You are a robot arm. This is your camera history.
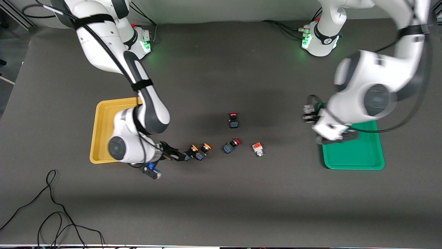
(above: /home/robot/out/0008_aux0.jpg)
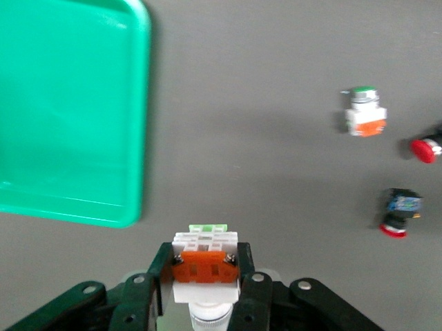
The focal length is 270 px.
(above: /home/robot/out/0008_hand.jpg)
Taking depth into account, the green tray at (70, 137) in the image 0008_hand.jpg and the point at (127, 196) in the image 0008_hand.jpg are 5 inches apart.
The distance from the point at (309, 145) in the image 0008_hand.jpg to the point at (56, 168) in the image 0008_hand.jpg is 15 inches.
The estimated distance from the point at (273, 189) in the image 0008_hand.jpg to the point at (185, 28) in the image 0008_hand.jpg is 10 inches.
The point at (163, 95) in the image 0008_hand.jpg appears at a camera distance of 14 inches.
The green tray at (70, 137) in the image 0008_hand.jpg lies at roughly 15 inches from the camera.
